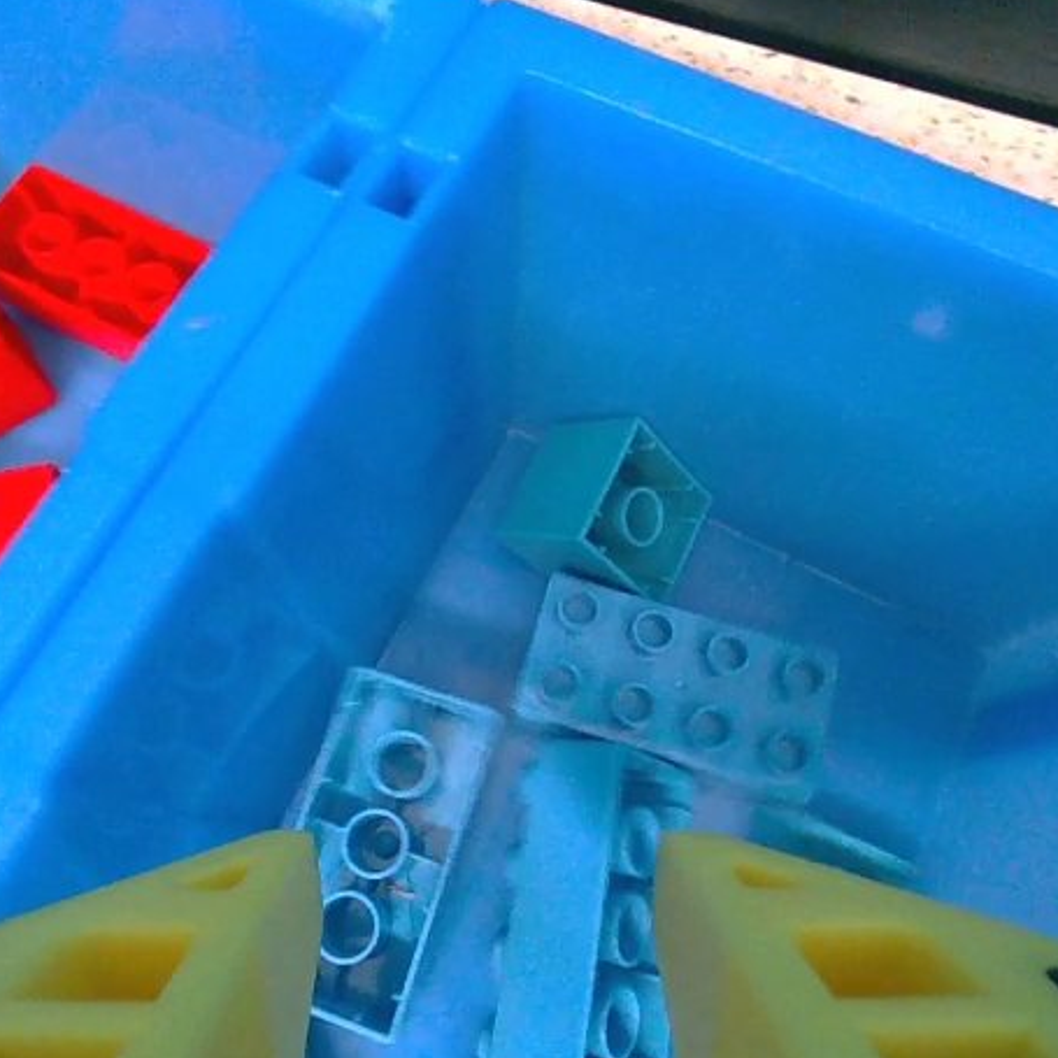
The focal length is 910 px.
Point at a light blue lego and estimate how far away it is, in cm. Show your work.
Position in the image: (401, 770)
Edge pixels: (316, 1014), (425, 692)
Apparent size = √((425 - 316)² + (1014 - 692)²) = 340 px
True size ≈ 6.3 cm
Depth = focal length · true size / apparent size = 910 · 6.3 / 340 = 16.9 cm
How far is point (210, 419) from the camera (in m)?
0.11
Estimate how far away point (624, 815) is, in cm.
18.1
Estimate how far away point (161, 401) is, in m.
0.11
